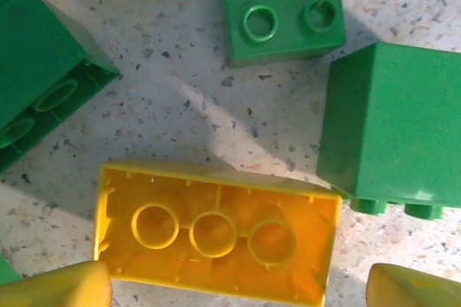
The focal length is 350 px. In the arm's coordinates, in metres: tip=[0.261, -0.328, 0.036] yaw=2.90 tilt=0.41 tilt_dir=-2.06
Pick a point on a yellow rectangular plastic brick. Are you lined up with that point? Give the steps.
Yellow rectangular plastic brick: at (189, 226)
Spot straight below the gripper: (236, 276)
Gap right in the image ≈ -0.013 m
Gap up in the image ≈ 0.015 m
Image right, in the arm's axes = (cos(yaw), sin(yaw)) = (cos(2.90), sin(2.90)) = (-0.971, 0.239)
Image up, in the arm's axes = (-sin(yaw), cos(yaw)) = (-0.239, -0.971)
Move = gap right * image right + gap up * image up = -0.013 * (-0.971, 0.239) + 0.015 * (-0.239, -0.971) = (0.009, -0.018) m
Goal = tip + move = (0.261, -0.328) + (0.009, -0.018) = (0.270, -0.346) m
Length of the move = sqrt(0.009^2 + (-0.018)^2) = 0.02012 m
Lined up (within 0.02 m)? 0.02012 >= 0.02, so no
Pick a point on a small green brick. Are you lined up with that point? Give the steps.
Small green brick: at (22, 72)
Spot straight below the gripper: (236, 276)
Gap right in the image ≈ -0.049 m
Gap up in the image ≈ 0.054 m
Image right, in the arm's axes = (cos(yaw), sin(yaw)) = (cos(2.90), sin(2.90)) = (-0.971, 0.239)
Image up, in the arm's axes = (-sin(yaw), cos(yaw)) = (-0.239, -0.971)
Move = gap right * image right + gap up * image up = -0.049 * (-0.971, 0.239) + 0.054 * (-0.239, -0.971) = (0.035, -0.064) m
Goal = tip + move = (0.261, -0.328) + (0.035, -0.064) = (0.296, -0.392) m
Length of the move = sqrt(0.035^2 + (-0.064)^2) = 0.073 m
Lined up (within 0.02 m)? 0.073 >= 0.02, so no
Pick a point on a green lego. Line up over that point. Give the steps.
Green lego: at (406, 112)
Spot straight below the gripper: (236, 276)
Gap right in the image ≈ 0.039 m
Gap up in the image ≈ 0.045 m
Image right, in the arm's axes = (cos(yaw), sin(yaw)) = (cos(2.90), sin(2.90)) = (-0.971, 0.239)
Image up, in the arm's axes = (-sin(yaw), cos(yaw)) = (-0.239, -0.971)
Move = gap right * image right + gap up * image up = 0.039 * (-0.971, 0.239) + 0.045 * (-0.239, -0.971) = (-0.049, -0.034) m
Goal = tip + move = (0.261, -0.328) + (-0.049, -0.034) = (0.212, -0.362) m
Length of the move = sqrt((-0.049)^2 + (-0.034)^2) = 0.060 m
Lined up before the move (within 0.02 m)? 0.060 >= 0.02, so no
